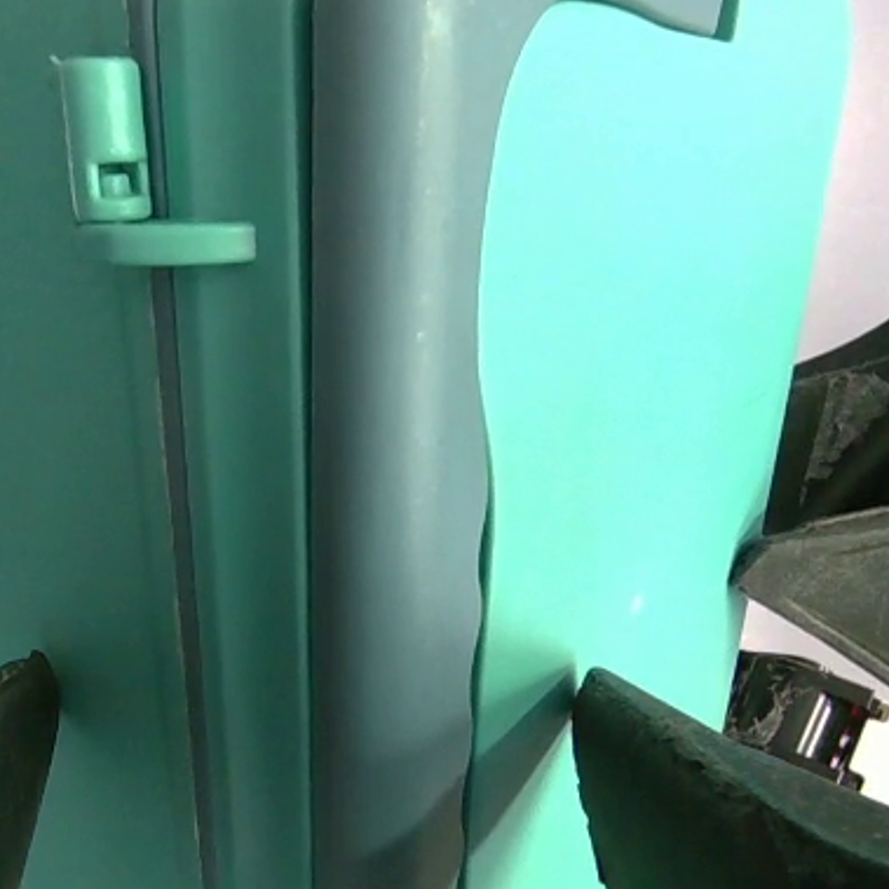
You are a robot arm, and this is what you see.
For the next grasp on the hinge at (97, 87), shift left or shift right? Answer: left
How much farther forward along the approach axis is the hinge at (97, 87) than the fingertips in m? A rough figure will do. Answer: roughly 0.01 m
